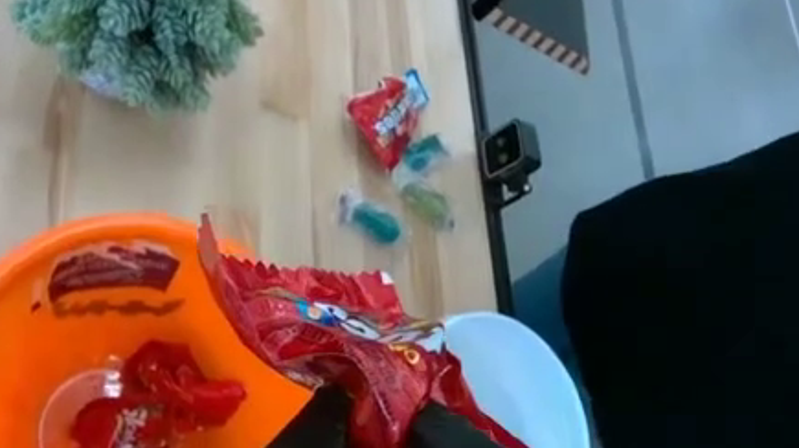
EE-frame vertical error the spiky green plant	89 millimetres up.
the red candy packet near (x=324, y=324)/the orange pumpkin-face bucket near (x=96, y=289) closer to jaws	The red candy packet.
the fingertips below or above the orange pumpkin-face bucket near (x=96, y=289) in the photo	Below.
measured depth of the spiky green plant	331 millimetres.
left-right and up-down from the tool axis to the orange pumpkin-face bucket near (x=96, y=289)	122 millimetres left, 35 millimetres down.
